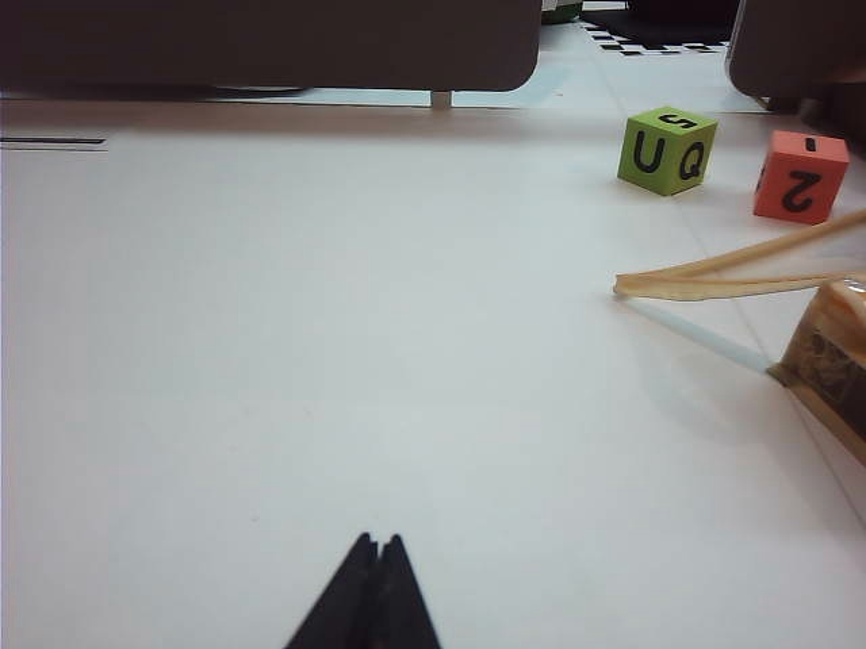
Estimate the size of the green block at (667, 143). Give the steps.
Actual span ≈ 7.3 cm
Endpoints: (655, 192), (676, 108)
Span in the image = √((676 - 655)² + (192 - 108)²) = 87 px
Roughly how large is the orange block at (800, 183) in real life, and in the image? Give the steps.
Actual span ≈ 6.9 cm
Endpoints: (794, 221), (809, 134)
Span in the image = √((809 - 794)² + (221 - 134)²) = 88 px
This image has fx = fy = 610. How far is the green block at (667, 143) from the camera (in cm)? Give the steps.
Distance = focal length · actual span / span in the image = 610 · 7.3 / 87 = 51.2 cm
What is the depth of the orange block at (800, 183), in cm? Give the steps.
Distance = focal length · actual span / span in the image = 610 · 6.9 / 88 = 47.8 cm
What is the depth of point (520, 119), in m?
0.66
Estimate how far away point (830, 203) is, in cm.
45.5
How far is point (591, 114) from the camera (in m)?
0.67
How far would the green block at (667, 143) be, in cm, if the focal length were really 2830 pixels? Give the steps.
Distance = focal length · actual span / span in the image = 2830 · 7.3 / 87 = 237.5 cm
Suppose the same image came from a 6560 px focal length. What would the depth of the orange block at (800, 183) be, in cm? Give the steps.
Distance = focal length · actual span / span in the image = 6560 · 6.9 / 88 = 514.4 cm
